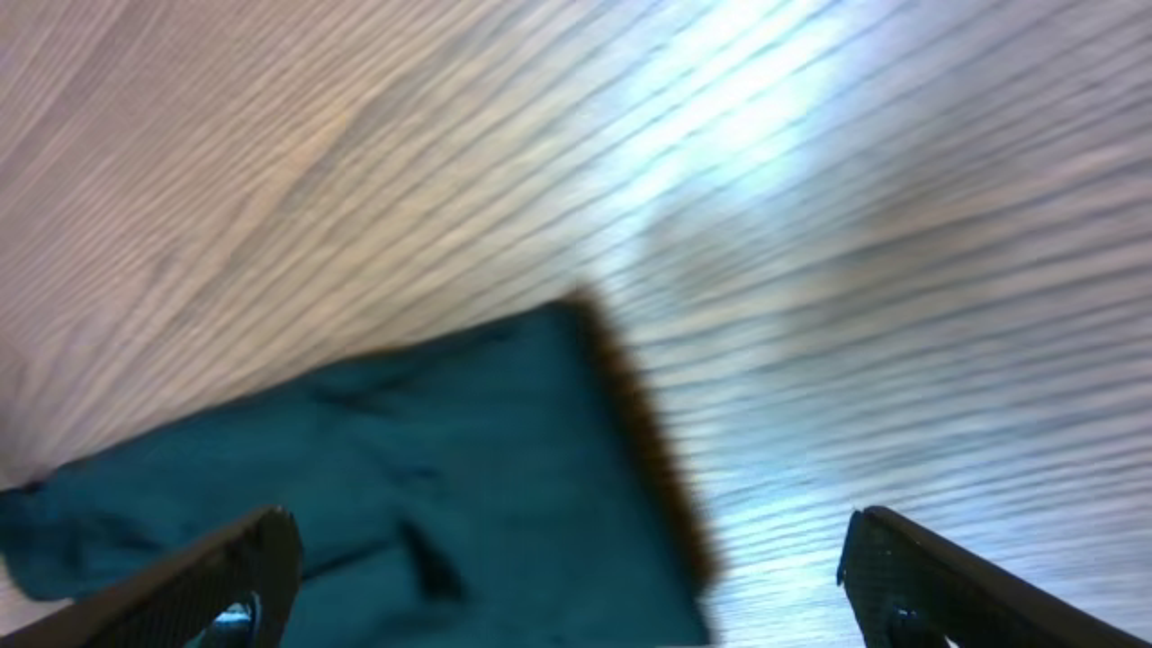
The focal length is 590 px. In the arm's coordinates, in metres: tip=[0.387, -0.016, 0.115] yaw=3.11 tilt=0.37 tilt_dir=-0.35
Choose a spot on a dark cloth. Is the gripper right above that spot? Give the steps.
Dark cloth: at (438, 450)
Spot straight below the gripper: (694, 320)
Error right in the picture: about -0.106 m
Error up in the picture: about -0.071 m
Picture right, in the arm's axes = (cos(yaw), sin(yaw)) = (cos(3.11), sin(3.11)) = (-1.000, 0.032)
Picture up, in the arm's axes = (-sin(yaw), cos(yaw)) = (-0.032, -1.000)
Move = error right * picture right + error up * picture up = -0.106 * (-1.000, 0.032) + (-0.071) * (-0.032, -1.000) = (0.108, 0.068) m
Target = tip + move = (0.387, -0.016) + (0.108, 0.068) = (0.495, 0.052) m
Length of the move = sqrt(0.108^2 + 0.068^2) = 0.128 m
Lined up (within 0.02 m)? 0.128 >= 0.02, so no
